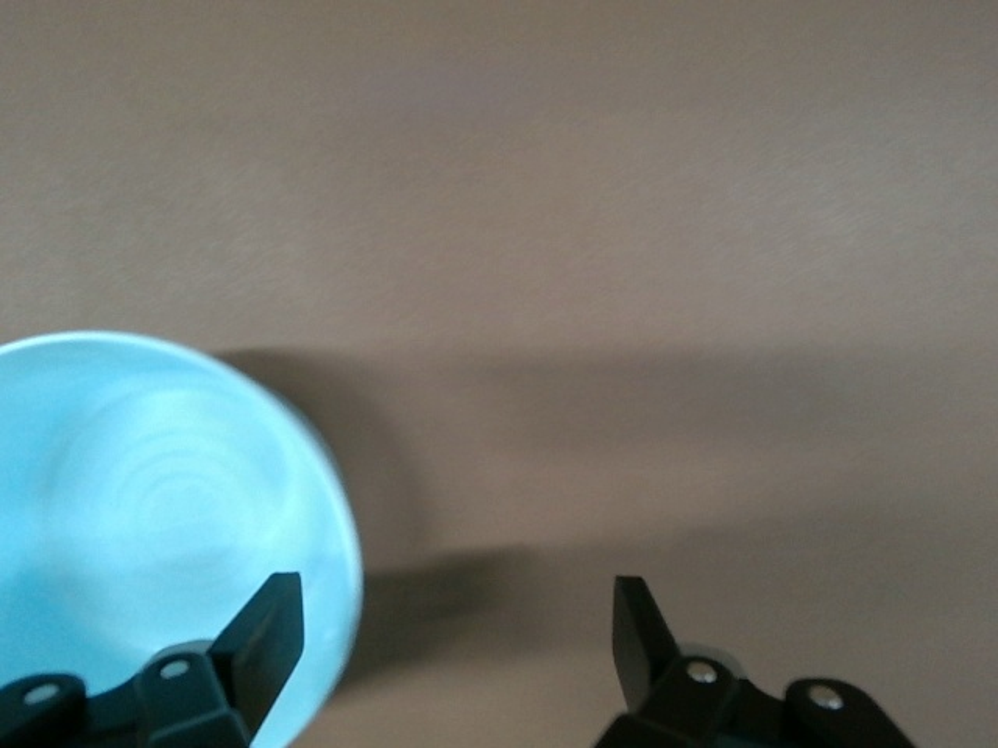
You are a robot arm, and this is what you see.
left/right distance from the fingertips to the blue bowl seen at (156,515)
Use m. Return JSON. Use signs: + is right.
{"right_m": -0.10}
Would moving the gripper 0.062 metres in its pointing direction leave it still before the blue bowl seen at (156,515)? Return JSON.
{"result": false}
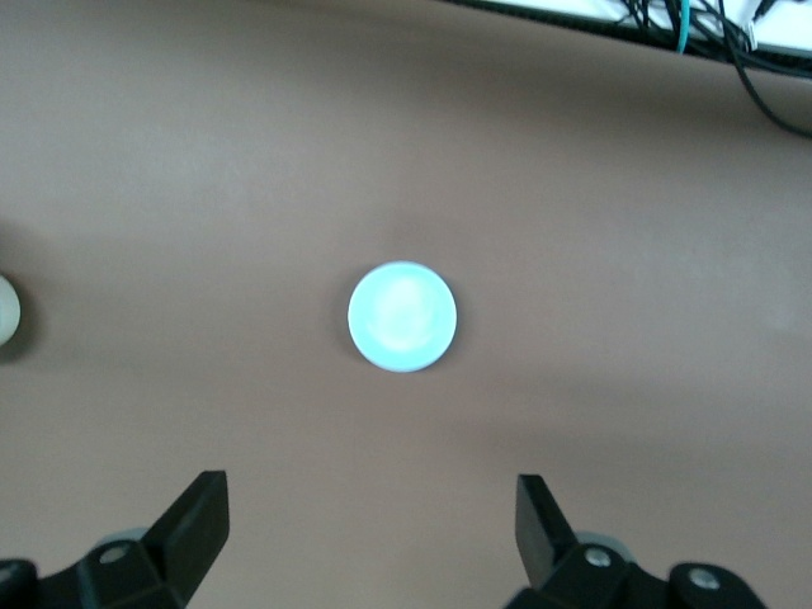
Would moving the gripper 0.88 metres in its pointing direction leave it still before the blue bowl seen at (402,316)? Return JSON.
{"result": false}
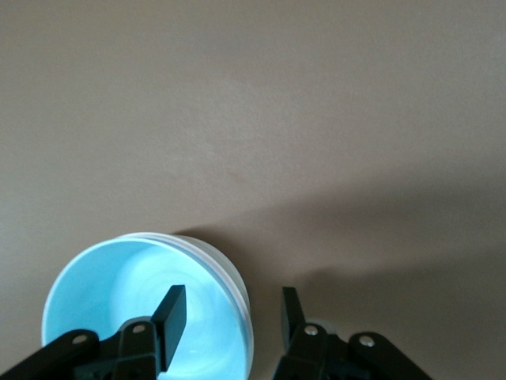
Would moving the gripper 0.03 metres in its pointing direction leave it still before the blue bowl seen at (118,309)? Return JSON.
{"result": true}
